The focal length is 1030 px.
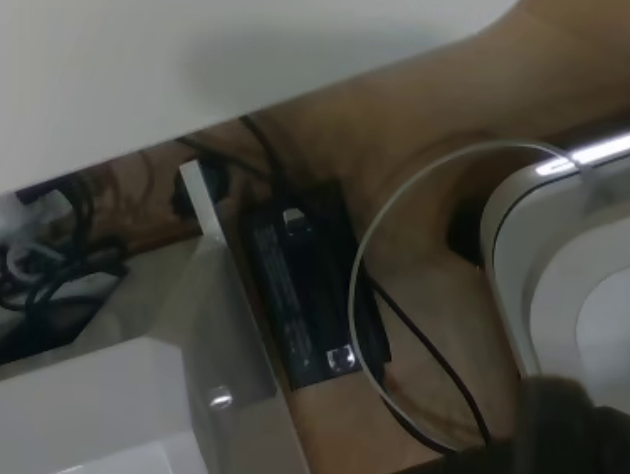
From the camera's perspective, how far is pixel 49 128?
0.392 metres

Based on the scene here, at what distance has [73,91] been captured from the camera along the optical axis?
389 mm

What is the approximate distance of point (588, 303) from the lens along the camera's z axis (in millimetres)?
407

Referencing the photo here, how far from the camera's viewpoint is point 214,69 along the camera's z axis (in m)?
0.386

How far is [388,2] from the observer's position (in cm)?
37.9

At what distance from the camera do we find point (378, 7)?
1.246 ft

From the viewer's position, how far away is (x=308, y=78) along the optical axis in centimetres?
38.6

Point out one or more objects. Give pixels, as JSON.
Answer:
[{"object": "black power brick", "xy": [309, 298]}]

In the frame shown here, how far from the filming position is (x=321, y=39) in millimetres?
383

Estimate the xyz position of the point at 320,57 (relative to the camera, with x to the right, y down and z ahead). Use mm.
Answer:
(2, -67, 384)

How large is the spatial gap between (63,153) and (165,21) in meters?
0.063

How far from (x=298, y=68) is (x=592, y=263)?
13.9 centimetres

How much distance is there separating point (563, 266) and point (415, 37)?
0.108m

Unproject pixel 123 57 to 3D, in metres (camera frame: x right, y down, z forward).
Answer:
(-0.071, -0.067, 0.386)
